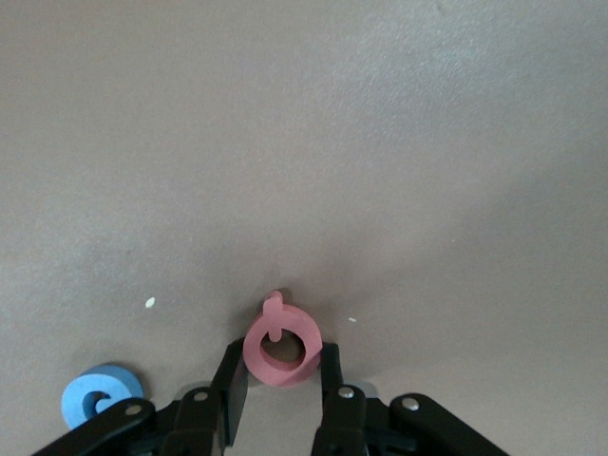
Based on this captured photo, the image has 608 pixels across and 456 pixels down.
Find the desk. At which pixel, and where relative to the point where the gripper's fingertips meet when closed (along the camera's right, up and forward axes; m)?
(304, 143), offset (0.010, 0.094, -0.018)

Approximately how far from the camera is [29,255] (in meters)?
0.154

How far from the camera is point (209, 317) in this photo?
0.513 ft

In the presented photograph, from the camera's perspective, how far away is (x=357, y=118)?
0.145 m

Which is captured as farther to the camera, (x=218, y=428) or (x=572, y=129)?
(x=572, y=129)

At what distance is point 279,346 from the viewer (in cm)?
15.7

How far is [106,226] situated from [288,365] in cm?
9.5

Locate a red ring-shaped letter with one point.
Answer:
(279,349)

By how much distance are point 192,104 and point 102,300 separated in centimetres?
9.1

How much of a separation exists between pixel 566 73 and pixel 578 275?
81mm

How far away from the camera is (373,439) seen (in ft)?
0.344

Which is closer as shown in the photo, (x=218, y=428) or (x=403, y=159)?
(x=218, y=428)

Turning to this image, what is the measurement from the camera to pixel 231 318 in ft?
0.512

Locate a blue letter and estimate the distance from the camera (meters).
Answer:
(100, 397), 0.159 meters

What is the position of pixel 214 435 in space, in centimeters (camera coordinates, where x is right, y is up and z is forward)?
(-2.3, -5.1, 9.1)

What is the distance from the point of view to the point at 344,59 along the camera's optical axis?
0.142 m

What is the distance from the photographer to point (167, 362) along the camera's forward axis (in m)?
0.159

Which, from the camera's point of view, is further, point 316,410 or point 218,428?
point 316,410

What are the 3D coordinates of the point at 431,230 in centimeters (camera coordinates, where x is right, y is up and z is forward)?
(5.1, 0.0, 15.0)

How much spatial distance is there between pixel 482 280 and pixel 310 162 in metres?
0.086
